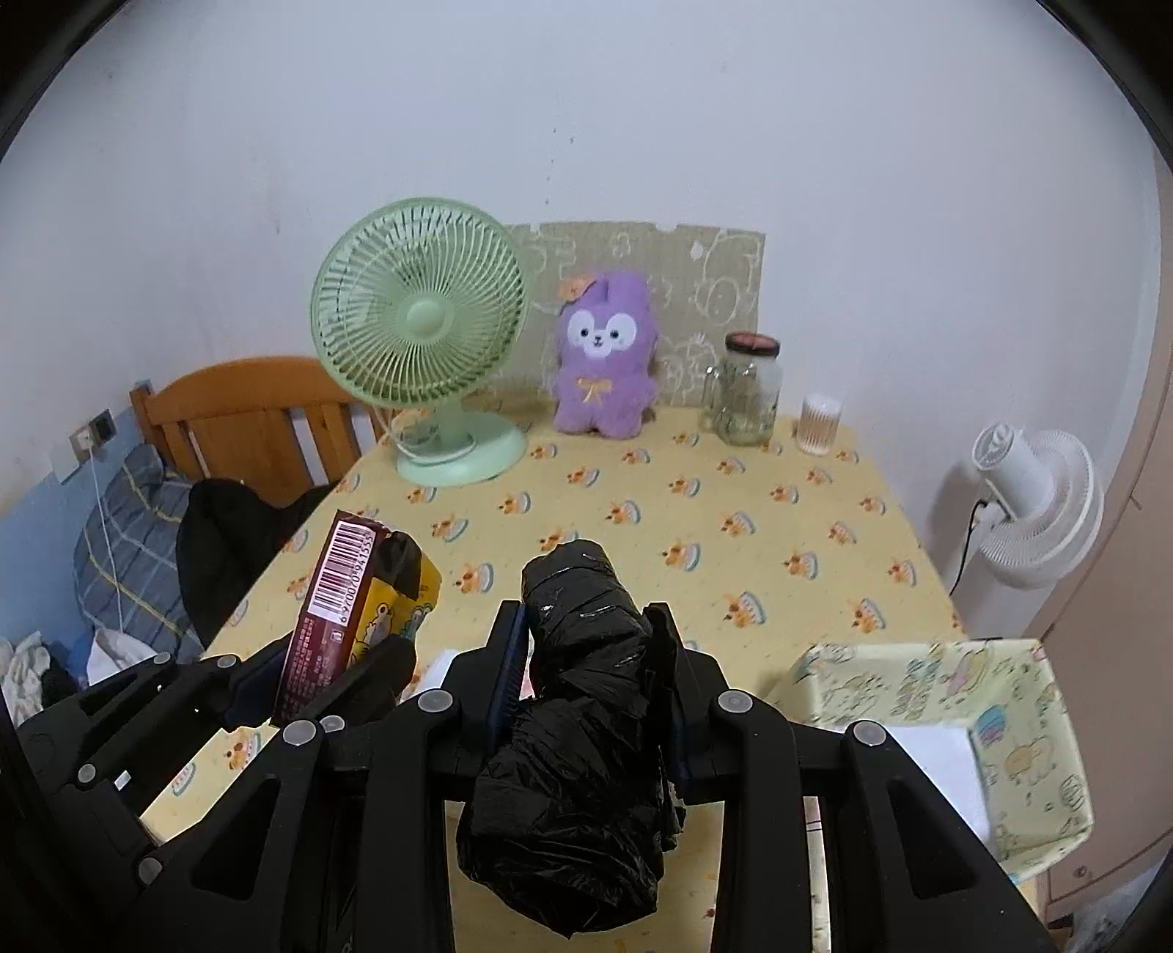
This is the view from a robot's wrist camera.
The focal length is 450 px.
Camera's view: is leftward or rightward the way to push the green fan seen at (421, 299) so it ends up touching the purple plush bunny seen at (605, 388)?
rightward

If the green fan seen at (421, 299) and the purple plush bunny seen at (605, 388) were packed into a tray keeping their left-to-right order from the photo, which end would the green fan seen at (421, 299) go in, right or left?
left

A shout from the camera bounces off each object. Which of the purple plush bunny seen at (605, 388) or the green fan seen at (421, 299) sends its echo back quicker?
the green fan

